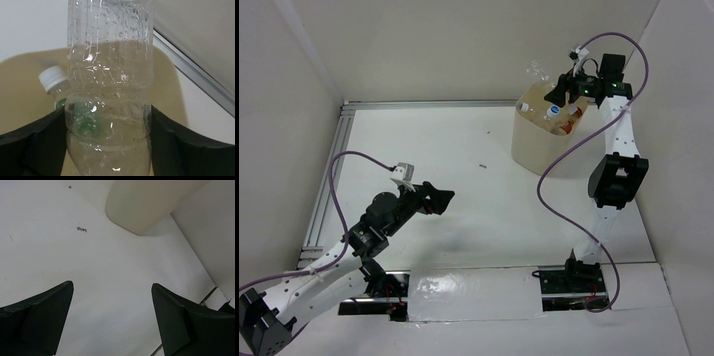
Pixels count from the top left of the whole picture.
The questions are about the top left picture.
Which way to the white-capped bottle located at (53, 79) from the tool tip, left or right? Tell me briefly.
Answer:
From what I can see, left.
From where this photo was taken, how far away is the white-capped bottle located at (53, 79)? Answer in a sentence.
Answer:
Its depth is about 0.192 m.
